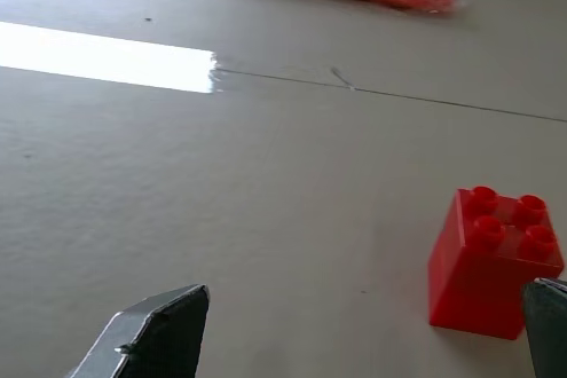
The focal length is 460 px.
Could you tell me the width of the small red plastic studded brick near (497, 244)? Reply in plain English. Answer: The real-world width of the small red plastic studded brick near (497, 244) is close to 42 millimeters.
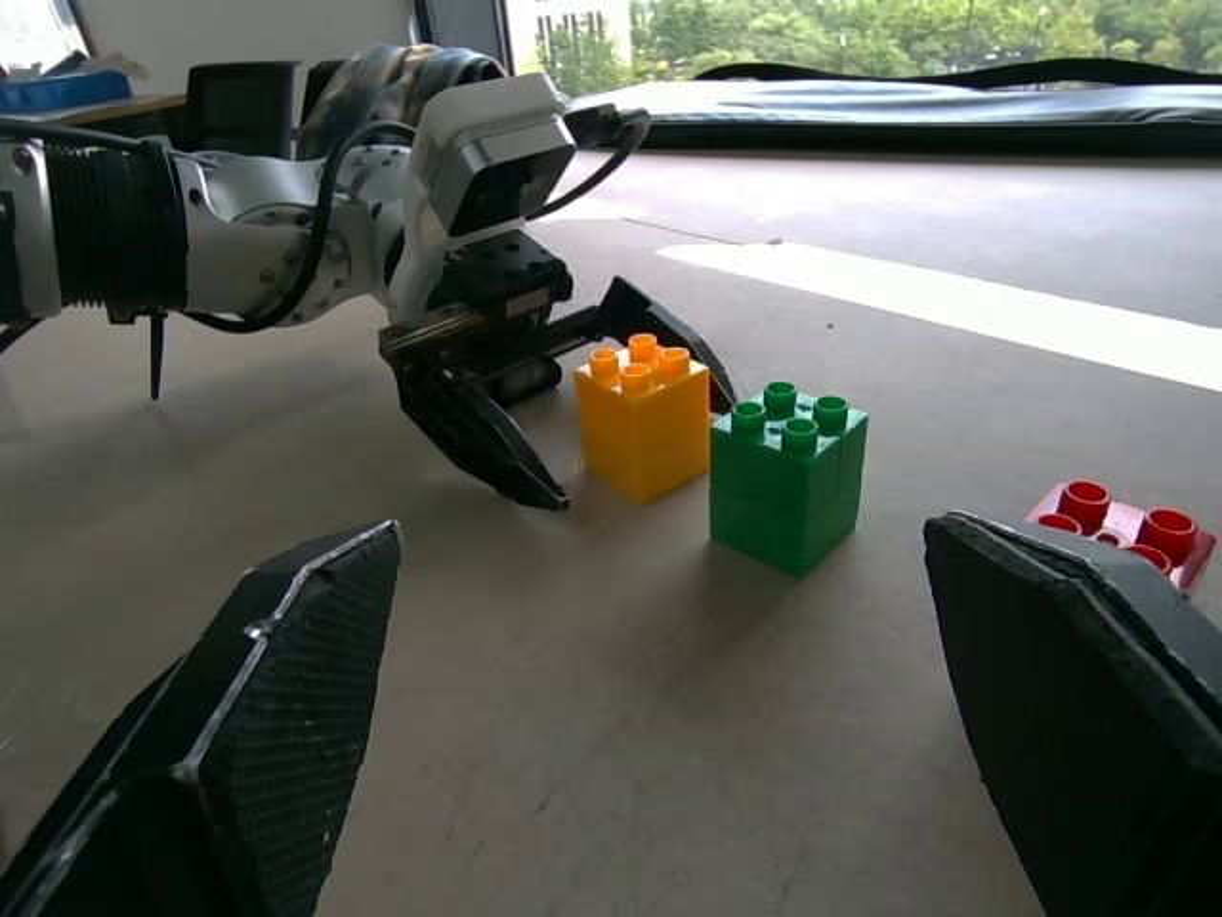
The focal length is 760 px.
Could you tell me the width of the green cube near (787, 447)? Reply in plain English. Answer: The real-world width of the green cube near (787, 447) is close to 45 millimeters.
